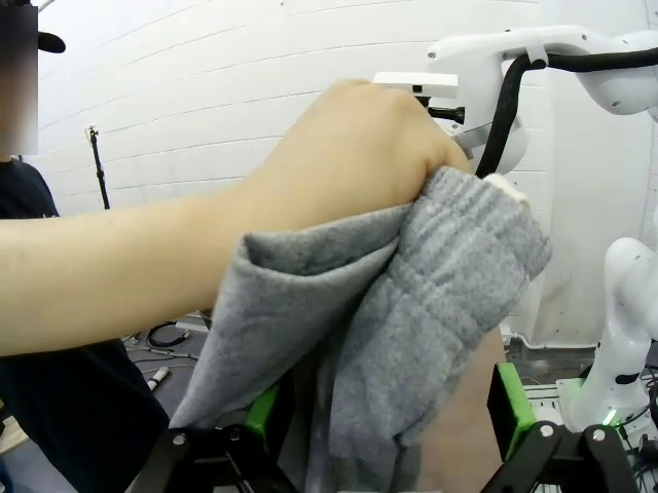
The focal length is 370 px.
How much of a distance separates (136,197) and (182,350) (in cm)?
101.6

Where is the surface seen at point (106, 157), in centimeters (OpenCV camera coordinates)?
(-144.7, -61.2, 207.2)

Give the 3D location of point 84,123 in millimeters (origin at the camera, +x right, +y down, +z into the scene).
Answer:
(-1625, -854, 2004)

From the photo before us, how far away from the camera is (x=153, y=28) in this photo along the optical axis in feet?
5.451

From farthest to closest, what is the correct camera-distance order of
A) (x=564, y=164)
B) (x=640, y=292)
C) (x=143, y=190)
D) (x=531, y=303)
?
1. (x=143, y=190)
2. (x=531, y=303)
3. (x=564, y=164)
4. (x=640, y=292)

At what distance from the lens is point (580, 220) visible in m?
1.505

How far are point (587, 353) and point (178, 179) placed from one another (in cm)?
260.1

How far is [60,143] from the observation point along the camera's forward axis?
211.5 cm

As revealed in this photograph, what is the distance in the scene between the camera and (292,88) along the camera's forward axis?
1.671 meters

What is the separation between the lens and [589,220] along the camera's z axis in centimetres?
148.9

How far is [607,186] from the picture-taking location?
4.585 ft

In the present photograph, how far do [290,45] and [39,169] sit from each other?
7.364 ft

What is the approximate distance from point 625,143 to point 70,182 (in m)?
3.417

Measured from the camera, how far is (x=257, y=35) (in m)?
1.591

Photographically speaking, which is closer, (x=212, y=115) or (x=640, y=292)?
(x=640, y=292)

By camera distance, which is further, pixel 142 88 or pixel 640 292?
pixel 142 88

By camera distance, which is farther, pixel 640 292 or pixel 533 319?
pixel 533 319

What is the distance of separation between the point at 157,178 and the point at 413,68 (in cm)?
155.5

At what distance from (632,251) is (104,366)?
95.6cm

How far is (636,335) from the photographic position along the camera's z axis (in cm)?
49.5

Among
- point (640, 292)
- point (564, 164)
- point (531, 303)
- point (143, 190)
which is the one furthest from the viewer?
point (143, 190)

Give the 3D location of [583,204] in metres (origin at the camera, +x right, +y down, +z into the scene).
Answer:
(1.216, -0.222, 1.472)

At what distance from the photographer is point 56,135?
82.53 inches
